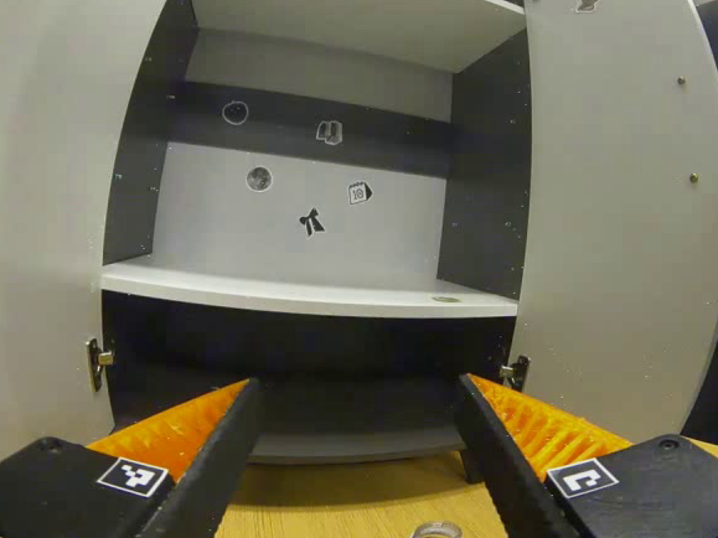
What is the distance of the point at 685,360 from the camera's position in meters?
0.223

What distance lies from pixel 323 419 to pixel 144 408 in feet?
0.754

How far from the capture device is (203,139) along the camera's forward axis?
0.568m

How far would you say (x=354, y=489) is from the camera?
0.471 m

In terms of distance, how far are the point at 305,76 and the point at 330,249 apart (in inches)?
13.04

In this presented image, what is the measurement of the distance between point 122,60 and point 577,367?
0.533 m

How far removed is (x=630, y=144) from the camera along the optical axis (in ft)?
0.927

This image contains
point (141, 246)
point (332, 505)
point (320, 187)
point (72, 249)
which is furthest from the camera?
point (320, 187)

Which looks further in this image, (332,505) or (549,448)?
(332,505)

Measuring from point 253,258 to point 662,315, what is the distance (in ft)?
1.825

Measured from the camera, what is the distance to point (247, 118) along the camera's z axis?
0.578 metres

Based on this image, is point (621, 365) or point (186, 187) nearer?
point (621, 365)

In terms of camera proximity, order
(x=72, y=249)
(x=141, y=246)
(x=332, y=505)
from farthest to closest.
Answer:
(x=141, y=246) > (x=332, y=505) > (x=72, y=249)

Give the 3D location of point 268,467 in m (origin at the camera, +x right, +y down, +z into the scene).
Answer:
(-0.129, 0.330, 0.501)

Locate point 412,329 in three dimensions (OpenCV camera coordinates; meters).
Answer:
(0.091, 0.120, 0.688)

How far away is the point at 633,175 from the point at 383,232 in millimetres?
438

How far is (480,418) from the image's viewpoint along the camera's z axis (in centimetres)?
12.6

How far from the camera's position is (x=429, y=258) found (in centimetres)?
70.6

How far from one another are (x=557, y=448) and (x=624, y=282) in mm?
269

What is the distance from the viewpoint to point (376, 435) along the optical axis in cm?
46.5

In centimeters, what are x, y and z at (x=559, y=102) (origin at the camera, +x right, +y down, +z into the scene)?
(22.6, -20.4, 37.2)

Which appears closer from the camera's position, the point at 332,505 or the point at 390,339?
the point at 332,505

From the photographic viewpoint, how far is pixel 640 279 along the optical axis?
0.279 metres
